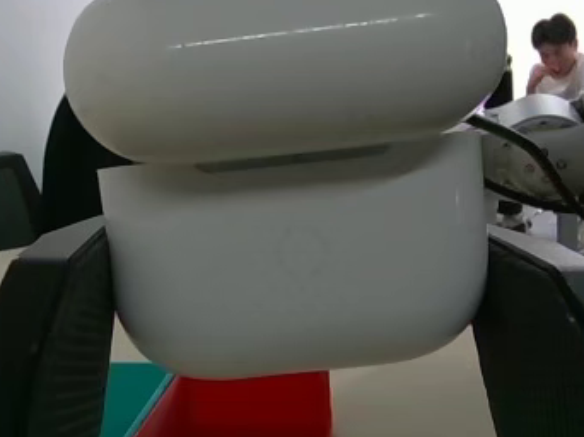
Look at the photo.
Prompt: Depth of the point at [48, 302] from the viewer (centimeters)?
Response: 7.0 cm

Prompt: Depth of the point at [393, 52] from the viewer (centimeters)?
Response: 7.2 cm

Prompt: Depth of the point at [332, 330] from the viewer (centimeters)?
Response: 8.7 cm

